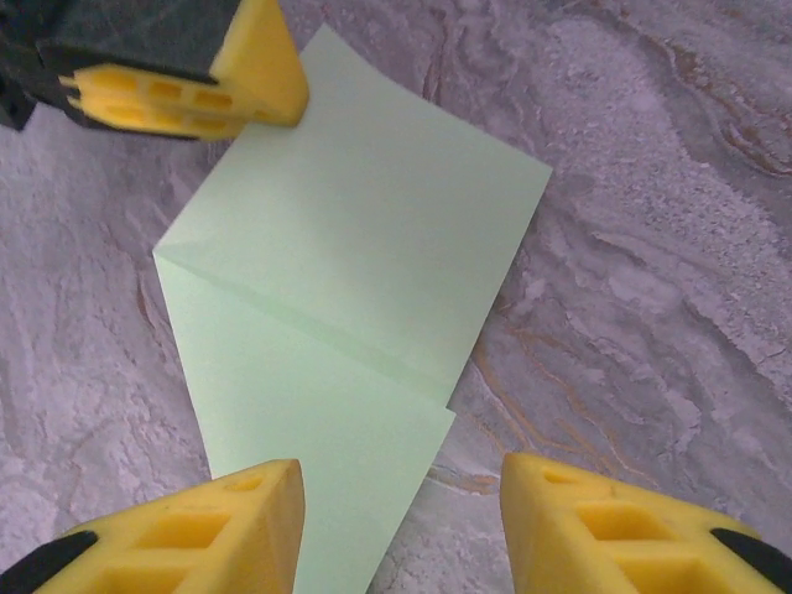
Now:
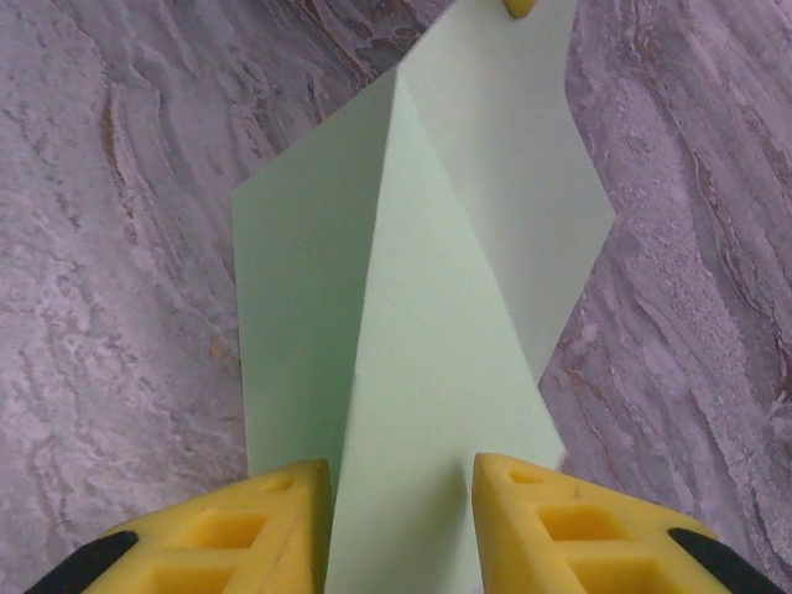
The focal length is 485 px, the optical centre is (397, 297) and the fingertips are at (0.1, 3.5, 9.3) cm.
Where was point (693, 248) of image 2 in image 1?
[674, 148]
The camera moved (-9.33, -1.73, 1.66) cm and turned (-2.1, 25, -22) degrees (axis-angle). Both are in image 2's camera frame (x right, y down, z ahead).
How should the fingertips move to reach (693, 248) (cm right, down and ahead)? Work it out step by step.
In image 1: (674, 148)
Lens distortion: small
With the camera's turn undone = (674, 148) rotated by (2.1, -25, 22) degrees = (475, 214)
Disparity in x = 475 - 693 = -218 px
Pixels from centre = 475 - 397 = 78 px
Depth = (focal length * move right - pixels from centre * move ahead) / disparity = (485 * (-9.33) - 78 * 1.66) / (-218) = (-4525.05 - 129.48) / (-218) = -4654.53 / (-218) = 21.4 cm
Right of the camera = (x - centre x) * depth / focal length = (693 - 397) * 21.4 / 485 = 13.1 cm
Down from the camera = (y - centre y) * depth / focal length = (248 - 297) * 21.4 / 485 = -2.2 cm
Offset = (right, down, depth) - fingertips = (13.1, -2.2, 21.4) - (0.1, 3.5, 9.3) = (13.0, -5.7, 12.1) cm
Between the fingers? no
